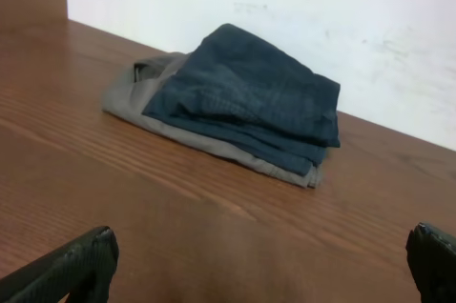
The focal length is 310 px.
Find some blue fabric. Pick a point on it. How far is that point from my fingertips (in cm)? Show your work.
Where the fingertips would meet: at (260, 241), depth ≈ 9.5 cm
Blue fabric: at (243, 96), depth ≈ 39.3 cm
Ahead = object depth − fingertip depth = 39.3 − 9.5 = 29.8 cm
Right of the fingertips ≈ -2.4 cm
Down from the fingertips ≈ -7.8 cm
Straight-line distance = √(ahead² + right² + down²) = √(29.8² + (-2.4)² + (-7.8)²) = 30.9 cm
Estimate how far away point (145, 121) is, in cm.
38.4
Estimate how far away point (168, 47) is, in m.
0.620
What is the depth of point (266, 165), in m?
0.382
